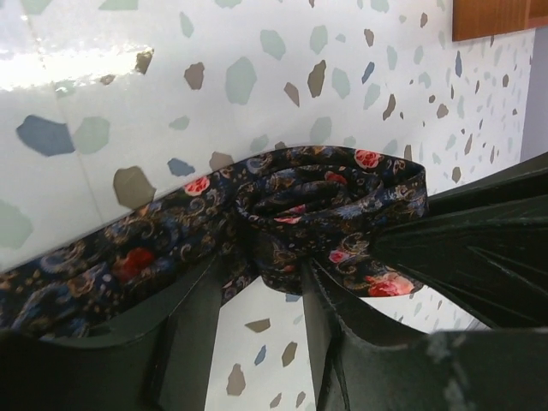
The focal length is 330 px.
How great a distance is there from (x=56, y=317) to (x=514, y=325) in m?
0.159

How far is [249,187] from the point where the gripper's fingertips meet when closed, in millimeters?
34

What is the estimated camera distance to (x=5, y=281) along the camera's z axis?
10.2 cm

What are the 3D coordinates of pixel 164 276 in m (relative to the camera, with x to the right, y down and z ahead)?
(-0.045, 0.027, 0.131)

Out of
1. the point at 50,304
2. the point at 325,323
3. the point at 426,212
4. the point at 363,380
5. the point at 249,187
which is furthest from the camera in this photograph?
the point at 249,187

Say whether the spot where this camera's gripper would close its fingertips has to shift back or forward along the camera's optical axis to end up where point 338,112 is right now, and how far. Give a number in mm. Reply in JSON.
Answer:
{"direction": "forward", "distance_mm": 47}

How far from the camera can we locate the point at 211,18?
0.442ft

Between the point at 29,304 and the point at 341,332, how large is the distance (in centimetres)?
9.9

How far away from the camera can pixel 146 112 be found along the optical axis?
125 mm

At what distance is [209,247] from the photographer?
0.477 ft

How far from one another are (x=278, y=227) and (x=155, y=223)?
1.89 inches

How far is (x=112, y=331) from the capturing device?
0.070 m

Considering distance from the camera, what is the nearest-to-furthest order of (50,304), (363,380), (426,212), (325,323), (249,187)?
(363,380) → (325,323) → (50,304) → (426,212) → (249,187)

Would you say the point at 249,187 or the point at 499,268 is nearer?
the point at 499,268

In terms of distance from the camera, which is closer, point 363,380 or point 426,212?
point 363,380

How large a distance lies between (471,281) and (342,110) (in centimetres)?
11.8

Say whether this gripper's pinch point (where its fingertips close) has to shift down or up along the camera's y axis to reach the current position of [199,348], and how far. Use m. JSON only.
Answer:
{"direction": "down", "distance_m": 0.019}

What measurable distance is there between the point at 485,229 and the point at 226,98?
4.44 inches

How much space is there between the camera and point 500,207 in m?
0.110

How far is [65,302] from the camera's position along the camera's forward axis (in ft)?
0.361

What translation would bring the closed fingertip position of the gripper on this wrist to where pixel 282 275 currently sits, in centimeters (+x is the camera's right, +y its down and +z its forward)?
(1.0, 0.5, -0.3)

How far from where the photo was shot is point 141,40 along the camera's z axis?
4.70 inches

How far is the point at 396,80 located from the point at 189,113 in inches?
6.14

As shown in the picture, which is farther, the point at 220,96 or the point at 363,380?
the point at 220,96

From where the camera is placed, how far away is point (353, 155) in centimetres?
14.6

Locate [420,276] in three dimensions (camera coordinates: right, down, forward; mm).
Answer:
(56, 27, 132)

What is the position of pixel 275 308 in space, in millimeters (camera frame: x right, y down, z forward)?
(-2, 57, 191)
